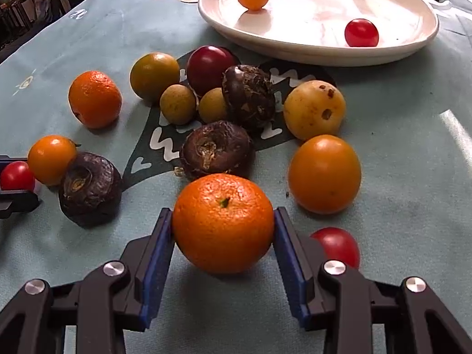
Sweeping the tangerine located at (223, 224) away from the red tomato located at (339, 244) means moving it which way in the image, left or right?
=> left
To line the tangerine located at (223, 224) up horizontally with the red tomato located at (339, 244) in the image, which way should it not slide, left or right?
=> left
